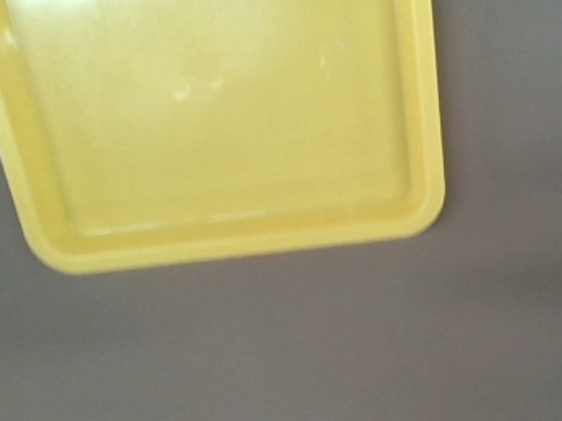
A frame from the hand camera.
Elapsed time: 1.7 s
### What's the spatial distance between the yellow tray seen at (201, 84) and the spot at (2, 43), in metres? Tell me briefly.
That's roughly 0.15 m.

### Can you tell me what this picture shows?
It shows part of a shallow yellow tray with rounded corners and a raised rim, set against a plain grey surface.

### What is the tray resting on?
A plain grey surface.

### Give the 3D distance separating the spot at (2, 201) and the spot at (217, 362). In metres, please. Tell me briefly.
Best guess: 0.22 m.

### Determine whether the spot at (355, 60) is located at a distance greater than 0.2 m from the camera. Write 1 for yes and 0 for no.
1

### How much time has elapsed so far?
1.7 s

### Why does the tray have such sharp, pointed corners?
Its visible corners are actually rounded.

